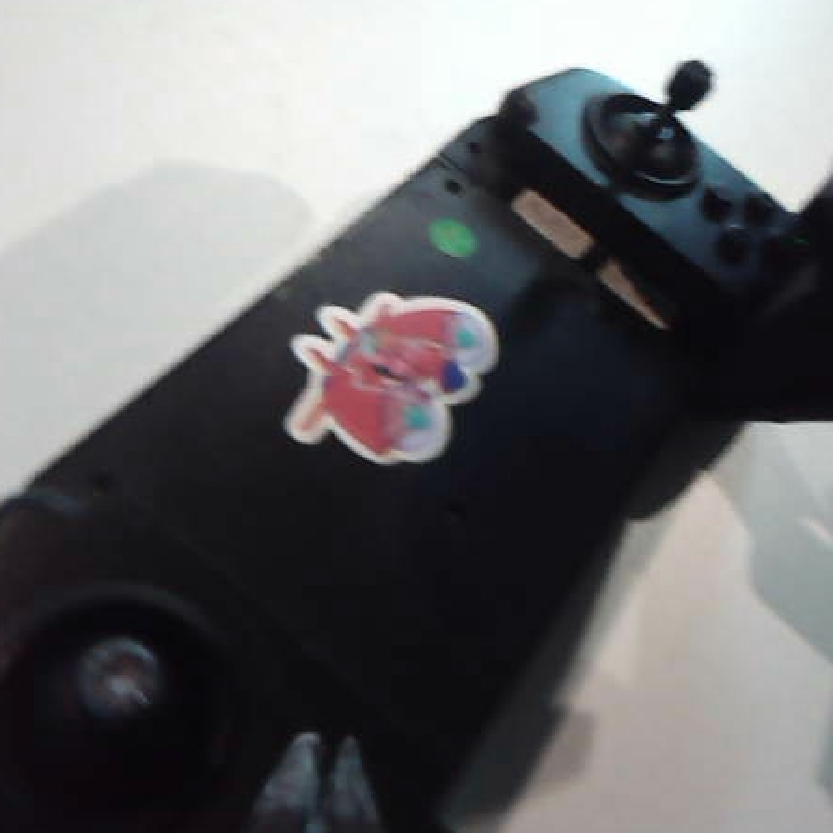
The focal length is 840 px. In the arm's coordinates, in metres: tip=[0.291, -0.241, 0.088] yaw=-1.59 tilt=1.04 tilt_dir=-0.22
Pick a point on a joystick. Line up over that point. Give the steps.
Joystick: at (114, 679)
Spot straight below the gripper: (236, 820)
Gap right in the image ≈ -0.024 m
Gap up in the image ≈ 0.013 m
Image right, in the arm's axes = (cos(yaw), sin(yaw)) = (cos(-1.59), sin(-1.59)) = (-0.019, -1.000)
Image up, in the arm's axes = (-sin(yaw), cos(yaw)) = (1.000, -0.019)
Move = gap right · image right + gap up · image up = -0.024 · (-0.019, -1.000) + 0.013 · (1.000, -0.019) = (0.013, 0.024) m
New position = tip + move = (0.291, -0.241) + (0.013, 0.024) = (0.304, -0.217) m
Distance to move = √(0.013² + 0.024²) = 0.027 m
Lined up before moving (within 0.02 m)? 0.027 ≥ 0.02, so no
